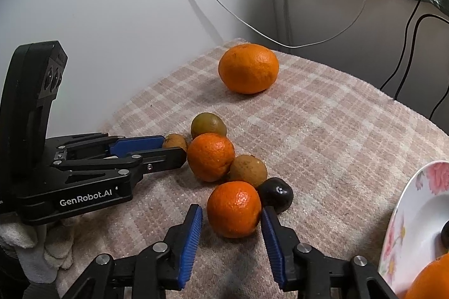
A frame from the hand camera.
Measure the width of the big orange at (x=234, y=205) from the image.
[a] 34 millimetres
[b] 74 millimetres
[a] 34 millimetres
Camera distance of the small dark fruit at (x=276, y=193)?
[a] 62 millimetres
[b] 124 millimetres
[b] 124 millimetres
how far between the small dark fruit at (x=276, y=193) and the big orange at (x=234, y=205)
[a] 31 millimetres
[b] 18 millimetres
[a] 31 millimetres
